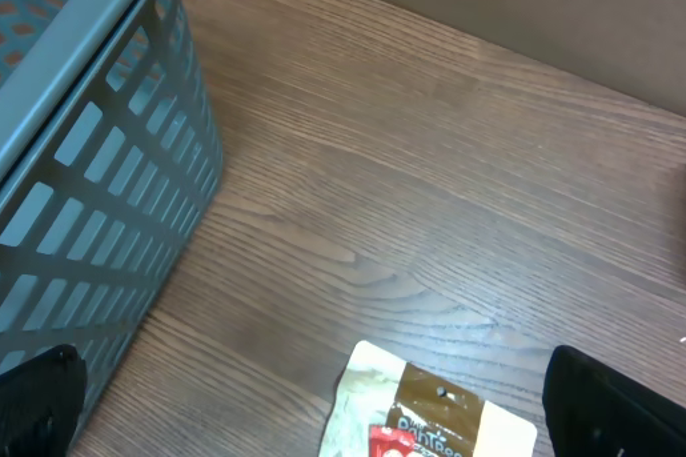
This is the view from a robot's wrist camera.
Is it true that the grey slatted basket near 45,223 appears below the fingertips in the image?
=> No.
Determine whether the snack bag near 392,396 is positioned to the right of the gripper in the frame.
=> yes
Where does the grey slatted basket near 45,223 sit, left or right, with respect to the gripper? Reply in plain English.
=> Relative to my fingers, the grey slatted basket is on my left.
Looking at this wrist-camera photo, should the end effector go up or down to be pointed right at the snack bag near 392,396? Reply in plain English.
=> In the gripper's camera frame, the direction toward the snack bag near 392,396 is down.
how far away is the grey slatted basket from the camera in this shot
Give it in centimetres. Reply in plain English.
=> The z-distance from the camera to the grey slatted basket is 17.5 centimetres.
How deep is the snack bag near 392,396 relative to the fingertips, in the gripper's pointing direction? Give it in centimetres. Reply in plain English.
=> To be level with the snack bag near 392,396, the gripper must still advance 18.0 centimetres.
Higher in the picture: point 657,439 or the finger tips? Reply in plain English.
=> In the picture, the finger tips appear higher than point 657,439.
